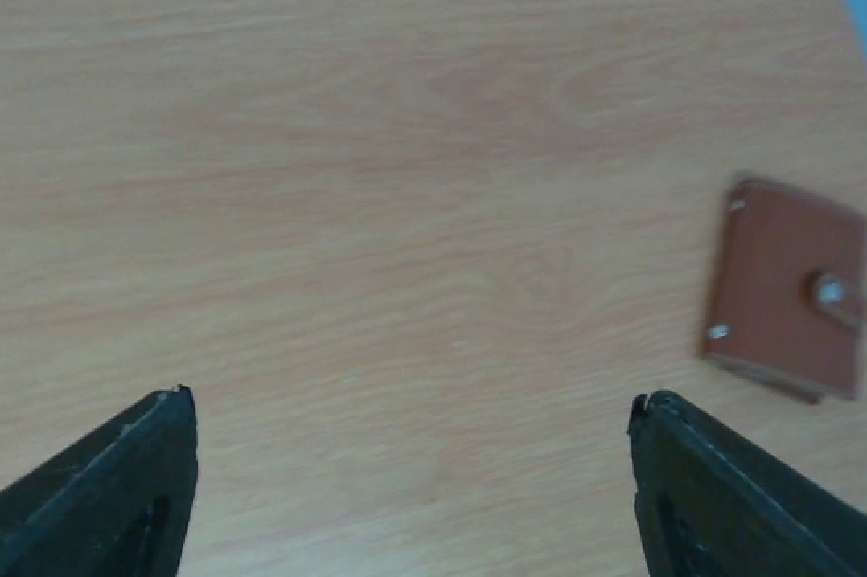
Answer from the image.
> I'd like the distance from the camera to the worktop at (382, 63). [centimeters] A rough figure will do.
Looks like 35 centimeters.
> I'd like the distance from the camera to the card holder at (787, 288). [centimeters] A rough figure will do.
Looks like 34 centimeters.
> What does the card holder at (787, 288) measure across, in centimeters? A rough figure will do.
My estimate is 8 centimeters.
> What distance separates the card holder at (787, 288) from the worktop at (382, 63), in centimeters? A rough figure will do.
That's roughly 25 centimeters.
